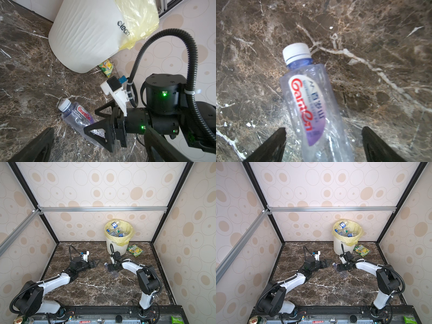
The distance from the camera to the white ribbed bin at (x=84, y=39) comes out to 250 mm.
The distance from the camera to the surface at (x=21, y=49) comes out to 224 mm.
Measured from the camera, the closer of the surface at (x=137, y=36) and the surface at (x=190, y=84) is the surface at (x=190, y=84).
